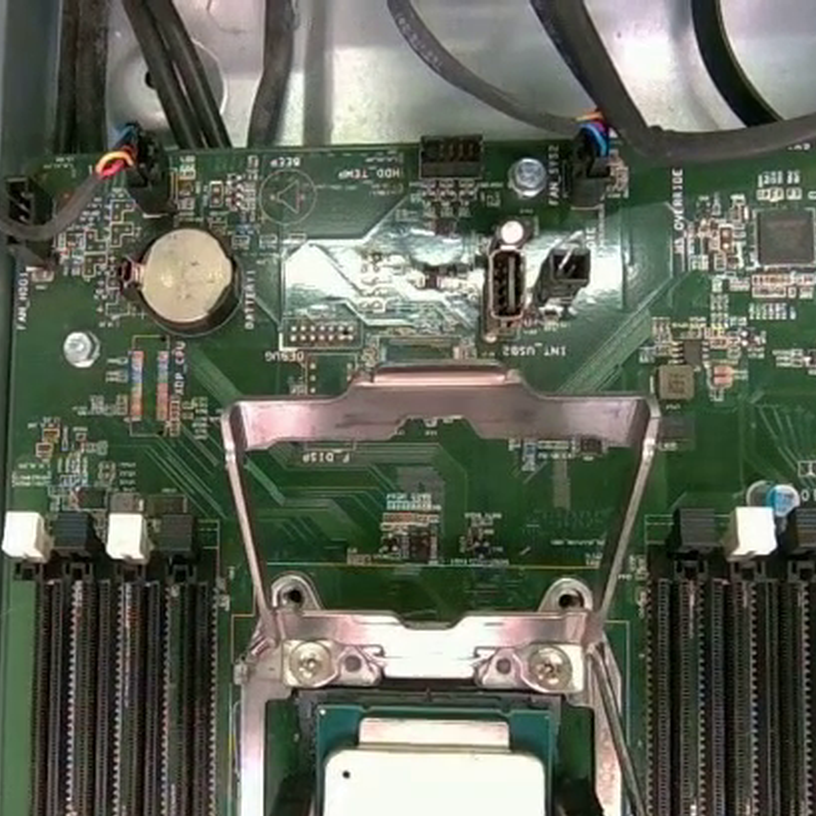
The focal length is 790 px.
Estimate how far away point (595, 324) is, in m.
0.161
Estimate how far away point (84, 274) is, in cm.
17.1
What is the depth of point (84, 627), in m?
0.163
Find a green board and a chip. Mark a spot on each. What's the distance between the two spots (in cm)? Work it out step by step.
Green board: at (743, 278), depth: about 15.9 cm
Chip: at (783, 230), depth: about 15.9 cm
Gap across the image: about 1.3 cm
Depth gap = 15.9 - 15.9 = 0.0 cm
Total distance = sqrt(gap across the image^2 + depth gap^2) = sqrt(1.3^2 + 0.0^2) = 1.3 cm
